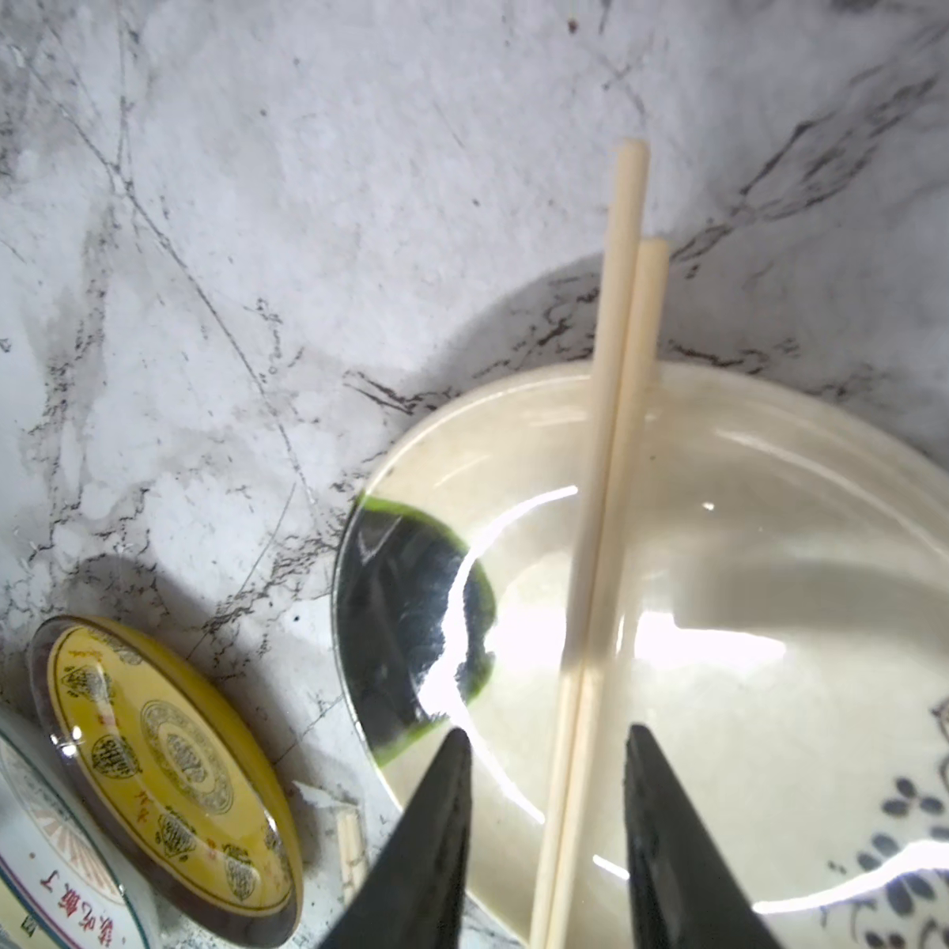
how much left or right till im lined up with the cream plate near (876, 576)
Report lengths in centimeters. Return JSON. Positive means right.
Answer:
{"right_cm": 5.4}
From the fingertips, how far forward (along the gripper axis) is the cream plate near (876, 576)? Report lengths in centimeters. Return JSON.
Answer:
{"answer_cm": 0.9}
